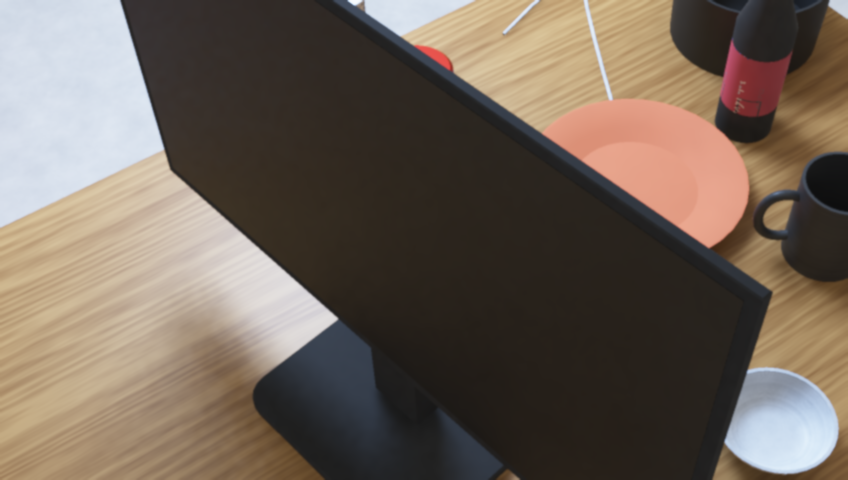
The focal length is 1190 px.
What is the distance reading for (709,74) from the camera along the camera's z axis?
1.328 meters

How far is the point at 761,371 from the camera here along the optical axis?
1.048 metres

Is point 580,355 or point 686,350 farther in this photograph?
point 580,355

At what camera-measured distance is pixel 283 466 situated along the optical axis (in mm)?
1038

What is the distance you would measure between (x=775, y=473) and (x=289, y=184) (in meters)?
0.468

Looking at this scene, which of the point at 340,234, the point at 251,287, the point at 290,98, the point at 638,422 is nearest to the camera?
the point at 638,422

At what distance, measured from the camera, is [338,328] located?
1116mm

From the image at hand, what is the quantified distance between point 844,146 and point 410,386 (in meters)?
0.563

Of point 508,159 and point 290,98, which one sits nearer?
point 508,159

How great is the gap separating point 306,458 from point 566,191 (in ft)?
1.608

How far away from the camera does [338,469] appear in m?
1.023

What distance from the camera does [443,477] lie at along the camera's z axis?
101.4 centimetres

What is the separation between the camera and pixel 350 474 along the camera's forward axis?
101.9 cm

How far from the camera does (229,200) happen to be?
3.445ft

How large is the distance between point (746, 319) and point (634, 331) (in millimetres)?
93

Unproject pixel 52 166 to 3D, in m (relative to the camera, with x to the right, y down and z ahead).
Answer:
(-0.662, -0.131, 2.120)

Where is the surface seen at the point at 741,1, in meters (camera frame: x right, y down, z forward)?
(0.374, -0.281, 1.398)
